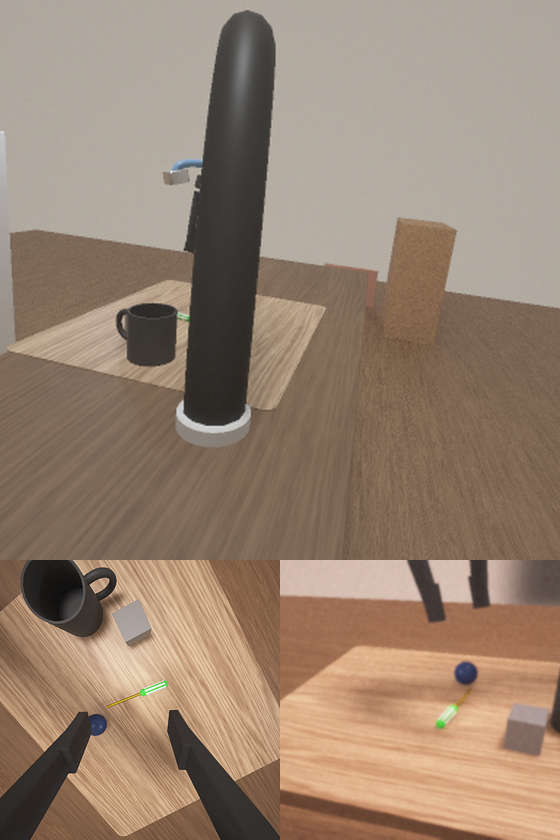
<question>How much distance separates the camera from the spot at pixel column 156, row 718?
A. 0.609 meters
B. 0.283 meters
C. 0.061 meters
D. 0.131 meters</question>
<answer>B. 0.283 meters</answer>
<question>How much distance separates the camera from the mug at column 64, row 594?
A. 1.022 meters
B. 0.490 meters
C. 0.235 meters</question>
<answer>C. 0.235 meters</answer>
<question>How much distance separates the camera from the screwdriver at column 144, row 691?
A. 0.130 meters
B. 0.065 meters
C. 0.513 meters
D. 0.258 meters</question>
<answer>D. 0.258 meters</answer>
<question>How much distance separates the camera from the ball at column 97, row 724?
A. 0.161 meters
B. 0.248 meters
C. 0.382 meters
D. 0.587 meters</question>
<answer>B. 0.248 meters</answer>
